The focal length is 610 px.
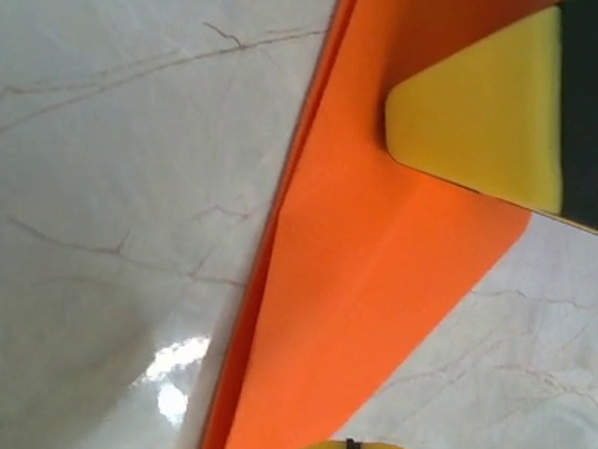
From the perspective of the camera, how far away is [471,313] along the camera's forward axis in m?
0.168

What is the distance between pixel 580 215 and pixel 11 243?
0.089 meters

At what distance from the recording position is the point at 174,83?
98 mm

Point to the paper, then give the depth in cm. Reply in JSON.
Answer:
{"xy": [367, 261], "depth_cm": 13.4}

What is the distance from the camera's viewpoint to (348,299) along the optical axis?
0.433ft

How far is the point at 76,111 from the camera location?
0.090m

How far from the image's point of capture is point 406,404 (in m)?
0.155

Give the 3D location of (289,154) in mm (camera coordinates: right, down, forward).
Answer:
(-2, -13, 116)

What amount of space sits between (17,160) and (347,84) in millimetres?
62

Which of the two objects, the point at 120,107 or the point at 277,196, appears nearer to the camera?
the point at 120,107

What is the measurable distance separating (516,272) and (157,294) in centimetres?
11.9

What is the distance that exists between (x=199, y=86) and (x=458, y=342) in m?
0.105

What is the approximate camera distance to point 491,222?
6.48 inches

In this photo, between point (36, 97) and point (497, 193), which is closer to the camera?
point (36, 97)

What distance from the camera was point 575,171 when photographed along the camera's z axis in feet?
0.330

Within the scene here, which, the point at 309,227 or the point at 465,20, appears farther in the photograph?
the point at 465,20

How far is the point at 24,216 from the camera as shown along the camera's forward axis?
3.45 inches

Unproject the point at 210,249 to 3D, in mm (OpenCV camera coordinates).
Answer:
(-15, 4, 108)
